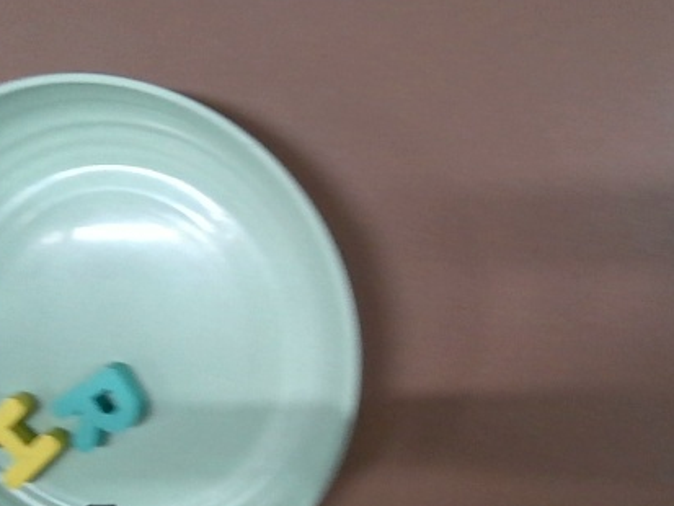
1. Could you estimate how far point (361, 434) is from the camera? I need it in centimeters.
24.9 cm
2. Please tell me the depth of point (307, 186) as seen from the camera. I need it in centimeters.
24.4 cm
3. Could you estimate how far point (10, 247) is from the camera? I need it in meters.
0.254 m
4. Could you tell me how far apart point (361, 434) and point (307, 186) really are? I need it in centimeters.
10.0 cm
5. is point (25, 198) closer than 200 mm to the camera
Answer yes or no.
no
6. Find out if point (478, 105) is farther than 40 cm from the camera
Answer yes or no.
no
